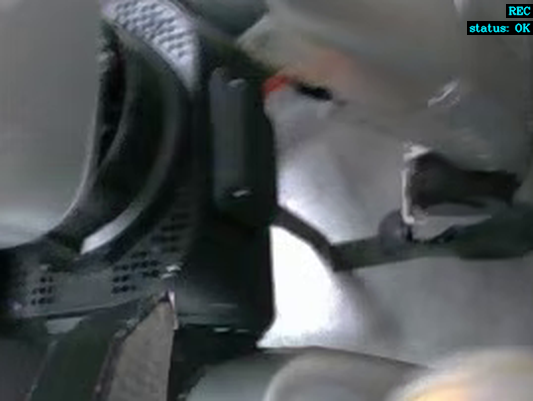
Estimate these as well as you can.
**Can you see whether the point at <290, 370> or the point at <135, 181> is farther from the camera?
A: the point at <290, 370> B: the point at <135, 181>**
A: the point at <290, 370>

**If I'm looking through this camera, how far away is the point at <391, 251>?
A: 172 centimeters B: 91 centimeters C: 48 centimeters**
B: 91 centimeters

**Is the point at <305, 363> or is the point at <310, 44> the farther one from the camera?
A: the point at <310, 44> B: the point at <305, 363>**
A: the point at <310, 44>

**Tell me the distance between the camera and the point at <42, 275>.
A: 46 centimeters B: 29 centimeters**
B: 29 centimeters

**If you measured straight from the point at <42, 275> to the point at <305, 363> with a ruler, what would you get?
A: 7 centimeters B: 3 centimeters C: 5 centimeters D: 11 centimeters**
D: 11 centimeters

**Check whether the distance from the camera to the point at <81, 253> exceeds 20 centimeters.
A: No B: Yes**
B: Yes

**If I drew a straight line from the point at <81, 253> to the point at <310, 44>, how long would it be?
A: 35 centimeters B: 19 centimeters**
B: 19 centimeters

